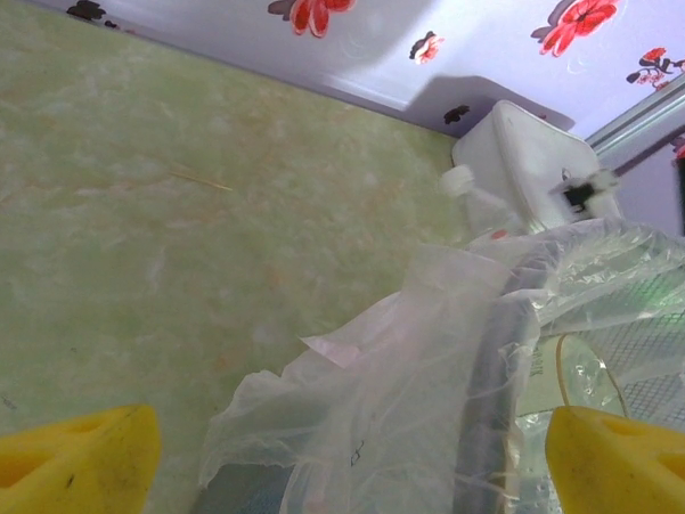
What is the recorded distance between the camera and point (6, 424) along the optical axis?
263 millimetres

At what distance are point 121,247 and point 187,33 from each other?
10.51 inches

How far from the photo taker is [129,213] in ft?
1.181

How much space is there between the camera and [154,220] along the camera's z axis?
36.9 centimetres

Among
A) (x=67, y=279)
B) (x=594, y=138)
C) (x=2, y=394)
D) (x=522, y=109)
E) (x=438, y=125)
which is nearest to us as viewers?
(x=2, y=394)

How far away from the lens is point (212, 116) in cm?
45.0

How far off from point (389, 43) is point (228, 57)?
19.2 centimetres

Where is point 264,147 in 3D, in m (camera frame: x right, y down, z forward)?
(-0.081, -0.114, 0.470)

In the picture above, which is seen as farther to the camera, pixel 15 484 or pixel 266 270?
pixel 266 270

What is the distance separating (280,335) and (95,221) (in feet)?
0.562

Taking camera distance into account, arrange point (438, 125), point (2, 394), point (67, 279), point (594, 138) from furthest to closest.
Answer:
point (594, 138) > point (438, 125) > point (67, 279) > point (2, 394)

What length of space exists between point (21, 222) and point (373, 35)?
41.2 centimetres

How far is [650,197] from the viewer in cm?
74.8

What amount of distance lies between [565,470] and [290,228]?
374 millimetres

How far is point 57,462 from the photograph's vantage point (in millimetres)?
66

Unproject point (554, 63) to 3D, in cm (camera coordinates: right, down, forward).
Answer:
(29.8, -27.2, 62.2)

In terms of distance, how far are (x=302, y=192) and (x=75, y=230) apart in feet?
0.704

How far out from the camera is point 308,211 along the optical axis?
1.518 feet

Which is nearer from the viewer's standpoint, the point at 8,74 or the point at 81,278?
the point at 81,278

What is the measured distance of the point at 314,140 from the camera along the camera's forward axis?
51.6 centimetres

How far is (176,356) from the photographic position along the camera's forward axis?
1.085 feet

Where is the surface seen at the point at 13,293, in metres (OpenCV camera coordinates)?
(-0.216, 0.024, 0.293)

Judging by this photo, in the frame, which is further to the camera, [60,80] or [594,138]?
[594,138]
